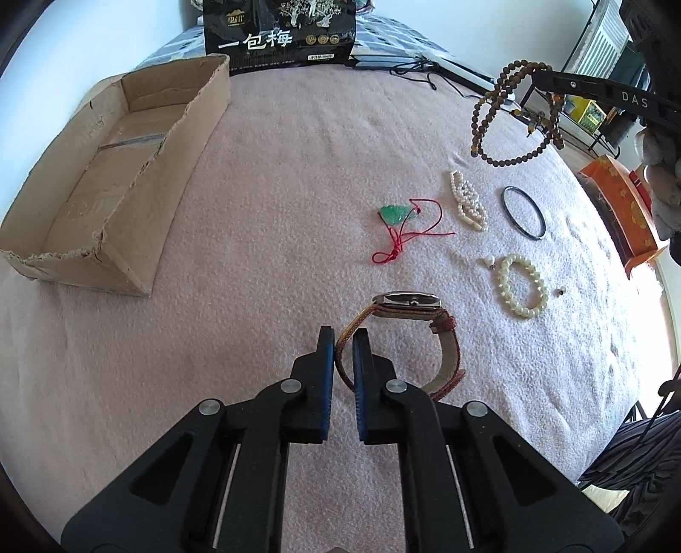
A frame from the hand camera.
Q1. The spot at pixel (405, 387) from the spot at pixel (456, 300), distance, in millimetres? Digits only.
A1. 116

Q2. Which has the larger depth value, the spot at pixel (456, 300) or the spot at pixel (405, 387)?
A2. spot at pixel (456, 300)

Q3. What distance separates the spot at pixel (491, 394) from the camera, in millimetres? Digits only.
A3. 145

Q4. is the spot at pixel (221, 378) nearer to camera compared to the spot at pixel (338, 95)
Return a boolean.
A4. true

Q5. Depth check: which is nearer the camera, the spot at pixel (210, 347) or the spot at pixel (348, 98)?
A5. spot at pixel (210, 347)

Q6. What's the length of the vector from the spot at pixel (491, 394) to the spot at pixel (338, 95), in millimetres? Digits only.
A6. 355

